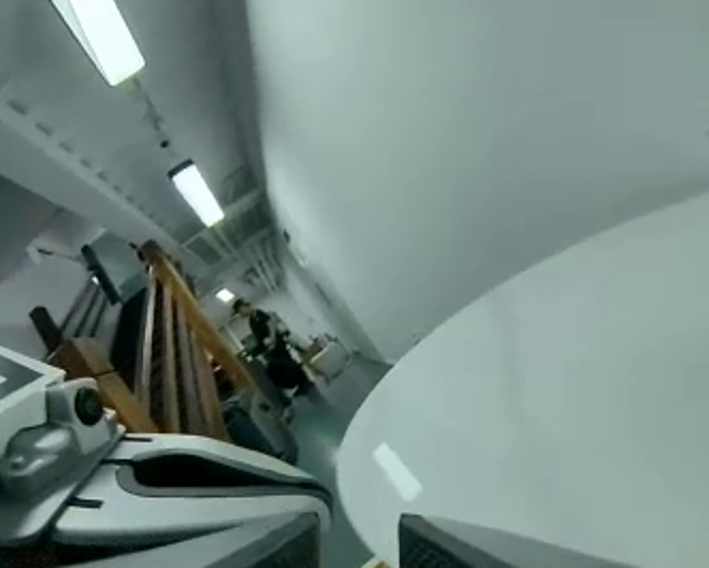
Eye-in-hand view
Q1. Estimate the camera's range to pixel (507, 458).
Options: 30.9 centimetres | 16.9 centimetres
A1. 16.9 centimetres

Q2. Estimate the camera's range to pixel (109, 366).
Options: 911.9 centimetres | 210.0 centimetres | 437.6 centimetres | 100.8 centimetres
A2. 100.8 centimetres

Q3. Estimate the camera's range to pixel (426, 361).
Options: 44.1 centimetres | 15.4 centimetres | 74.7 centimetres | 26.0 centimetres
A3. 44.1 centimetres

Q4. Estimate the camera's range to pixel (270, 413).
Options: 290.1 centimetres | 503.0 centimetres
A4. 290.1 centimetres

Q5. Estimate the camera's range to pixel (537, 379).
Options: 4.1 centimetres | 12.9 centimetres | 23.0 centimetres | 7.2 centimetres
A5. 23.0 centimetres

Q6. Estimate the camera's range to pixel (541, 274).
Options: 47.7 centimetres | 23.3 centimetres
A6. 47.7 centimetres

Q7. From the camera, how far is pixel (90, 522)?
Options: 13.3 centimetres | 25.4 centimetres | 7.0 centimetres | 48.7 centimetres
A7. 7.0 centimetres

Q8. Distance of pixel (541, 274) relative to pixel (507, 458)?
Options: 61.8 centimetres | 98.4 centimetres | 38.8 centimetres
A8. 38.8 centimetres

